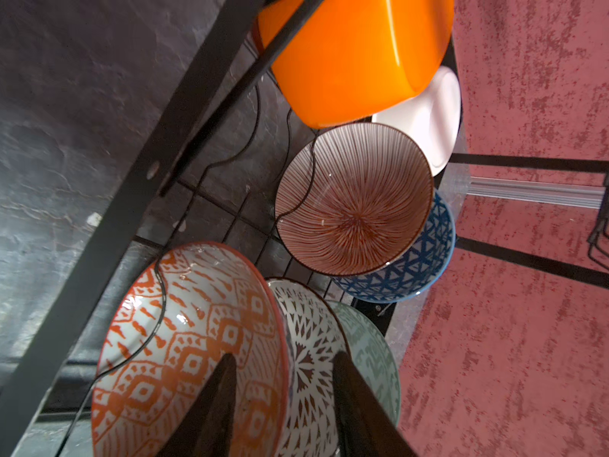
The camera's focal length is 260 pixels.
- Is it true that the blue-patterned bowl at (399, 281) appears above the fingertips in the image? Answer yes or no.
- Yes.
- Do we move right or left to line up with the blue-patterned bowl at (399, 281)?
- Right.
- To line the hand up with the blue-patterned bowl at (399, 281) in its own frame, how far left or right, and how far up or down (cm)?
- 9.8 centimetres right, 5.0 centimetres down.
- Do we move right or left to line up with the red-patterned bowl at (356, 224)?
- Right.
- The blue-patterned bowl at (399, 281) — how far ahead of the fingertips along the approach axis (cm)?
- 11.3 centimetres.
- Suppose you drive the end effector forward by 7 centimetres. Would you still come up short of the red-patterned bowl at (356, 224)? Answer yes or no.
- Yes.
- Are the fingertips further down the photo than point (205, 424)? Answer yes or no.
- No.
